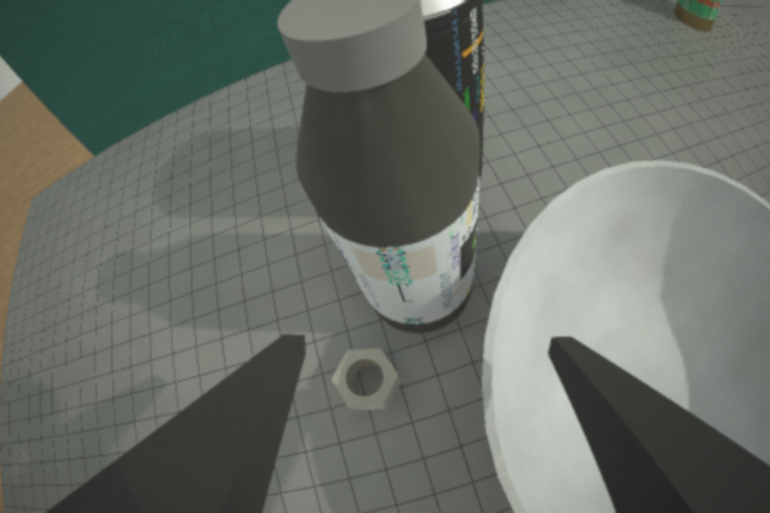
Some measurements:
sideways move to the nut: Left 2.6 centimetres
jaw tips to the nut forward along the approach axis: 6.4 centimetres
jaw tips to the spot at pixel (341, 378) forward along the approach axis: 5.6 centimetres
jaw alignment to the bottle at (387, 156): Left 1.2 centimetres, then up 4.6 centimetres
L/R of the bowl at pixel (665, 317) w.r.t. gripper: Right
